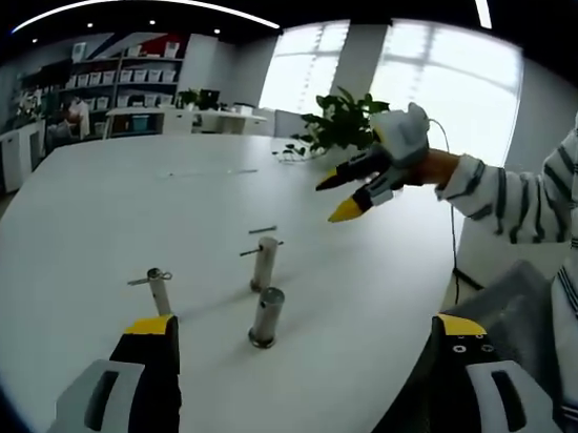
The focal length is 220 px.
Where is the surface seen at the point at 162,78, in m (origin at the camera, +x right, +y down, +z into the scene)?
(-2.790, -3.002, 3.566)

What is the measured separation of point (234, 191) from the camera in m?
0.473

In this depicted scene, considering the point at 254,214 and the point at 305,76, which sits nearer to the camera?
the point at 254,214

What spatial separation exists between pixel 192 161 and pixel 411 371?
0.687m

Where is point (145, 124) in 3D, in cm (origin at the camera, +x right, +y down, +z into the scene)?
(-300.7, -191.9, 364.5)

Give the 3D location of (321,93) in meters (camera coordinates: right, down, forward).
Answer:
(0.457, -1.853, 2.945)

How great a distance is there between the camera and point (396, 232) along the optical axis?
48.0cm

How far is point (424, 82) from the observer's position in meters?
1.817

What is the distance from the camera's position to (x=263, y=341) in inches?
7.06

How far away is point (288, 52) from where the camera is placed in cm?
329.8

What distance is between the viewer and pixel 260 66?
12.794ft

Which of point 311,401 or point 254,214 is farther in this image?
point 254,214

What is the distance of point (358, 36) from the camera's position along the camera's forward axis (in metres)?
2.196

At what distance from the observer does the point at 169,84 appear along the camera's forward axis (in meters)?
3.790

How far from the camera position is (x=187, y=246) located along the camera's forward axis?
11.01 inches

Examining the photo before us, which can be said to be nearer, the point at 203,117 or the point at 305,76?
the point at 305,76

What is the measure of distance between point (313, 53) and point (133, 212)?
377.5 centimetres

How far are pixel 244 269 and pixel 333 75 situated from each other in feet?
10.526

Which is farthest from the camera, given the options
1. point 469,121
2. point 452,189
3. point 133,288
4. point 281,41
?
point 281,41

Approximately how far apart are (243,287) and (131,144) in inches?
30.86

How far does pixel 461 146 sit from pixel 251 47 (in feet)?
15.665

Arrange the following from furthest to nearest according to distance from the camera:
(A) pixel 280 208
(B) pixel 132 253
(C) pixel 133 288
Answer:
(A) pixel 280 208
(B) pixel 132 253
(C) pixel 133 288

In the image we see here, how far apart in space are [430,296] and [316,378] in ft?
0.794
